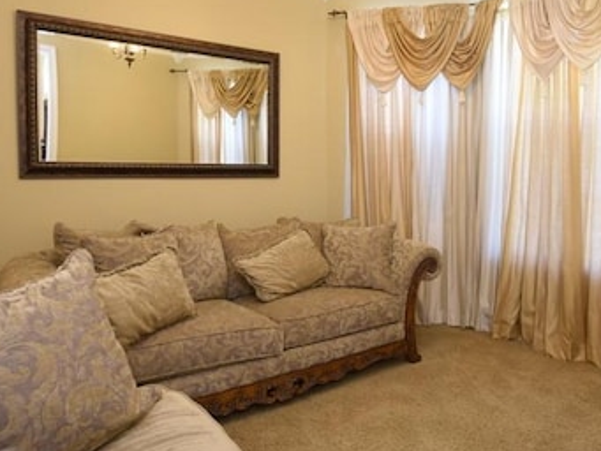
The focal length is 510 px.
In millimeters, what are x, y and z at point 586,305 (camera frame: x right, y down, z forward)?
(1845, 508, 3195)

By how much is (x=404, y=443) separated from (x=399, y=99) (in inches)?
102

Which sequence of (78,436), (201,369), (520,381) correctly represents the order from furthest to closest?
(520,381) → (201,369) → (78,436)

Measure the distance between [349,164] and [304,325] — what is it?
5.77ft

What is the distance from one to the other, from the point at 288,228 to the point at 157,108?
116 centimetres

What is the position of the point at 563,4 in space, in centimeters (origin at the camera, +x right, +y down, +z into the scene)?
(169, -142, 305)

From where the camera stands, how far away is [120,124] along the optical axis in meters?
3.26

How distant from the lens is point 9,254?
300 cm

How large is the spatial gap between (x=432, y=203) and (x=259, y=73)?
1.68 meters

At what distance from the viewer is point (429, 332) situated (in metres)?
3.84

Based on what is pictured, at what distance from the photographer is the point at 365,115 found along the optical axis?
13.3ft

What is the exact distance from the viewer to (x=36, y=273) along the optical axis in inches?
97.2

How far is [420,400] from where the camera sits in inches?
108

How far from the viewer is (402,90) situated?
3947mm

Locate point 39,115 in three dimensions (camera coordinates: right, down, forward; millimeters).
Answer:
(-1466, -638, 2970)

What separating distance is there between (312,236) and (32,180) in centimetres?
173

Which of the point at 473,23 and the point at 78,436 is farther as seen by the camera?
the point at 473,23

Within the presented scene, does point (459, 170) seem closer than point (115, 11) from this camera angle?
No

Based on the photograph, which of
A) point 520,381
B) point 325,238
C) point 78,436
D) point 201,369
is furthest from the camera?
point 325,238

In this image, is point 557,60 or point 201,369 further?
point 557,60

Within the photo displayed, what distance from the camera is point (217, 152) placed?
3.63 meters

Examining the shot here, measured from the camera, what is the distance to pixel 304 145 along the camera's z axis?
404cm

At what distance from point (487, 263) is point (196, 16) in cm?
276
